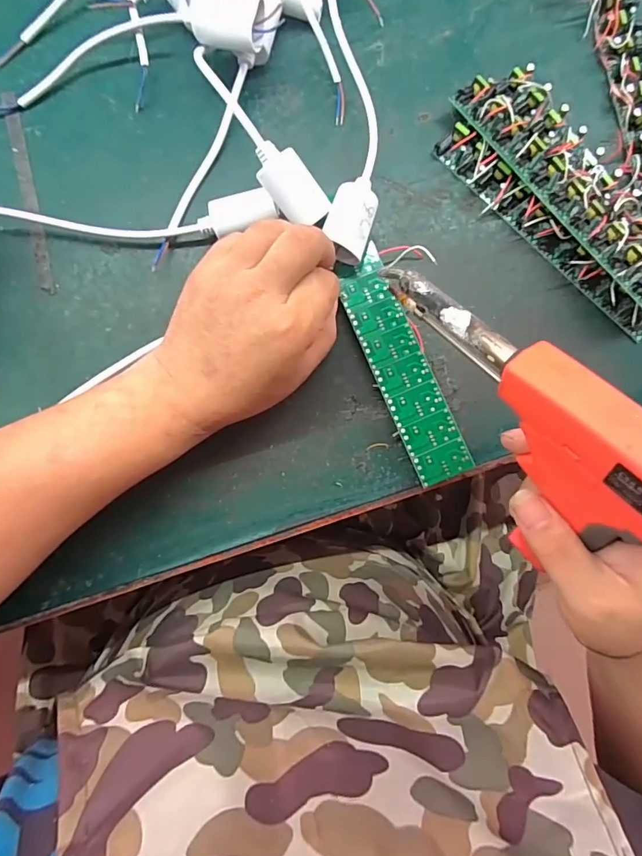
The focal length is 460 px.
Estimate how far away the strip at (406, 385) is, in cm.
31.0
